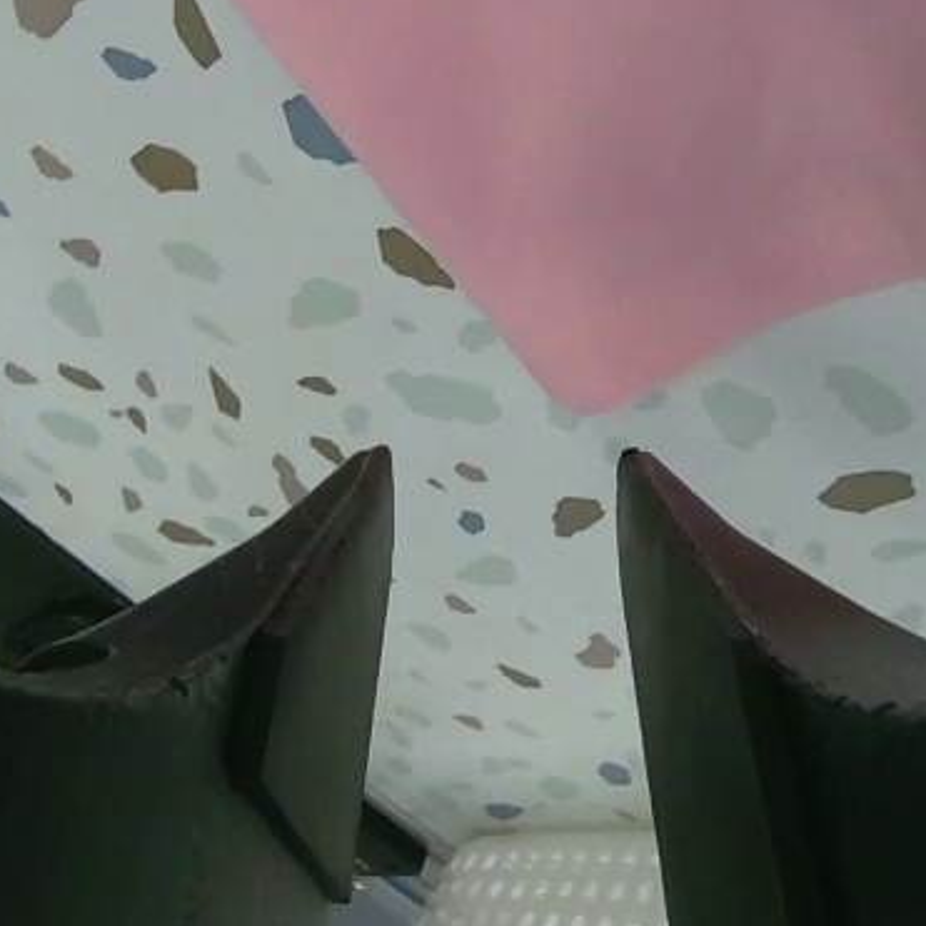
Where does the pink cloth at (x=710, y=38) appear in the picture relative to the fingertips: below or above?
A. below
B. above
B.
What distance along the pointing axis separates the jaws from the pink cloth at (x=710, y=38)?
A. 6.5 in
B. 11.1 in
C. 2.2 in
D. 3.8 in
C.
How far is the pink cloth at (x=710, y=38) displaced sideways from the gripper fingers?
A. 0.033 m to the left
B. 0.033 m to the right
B.
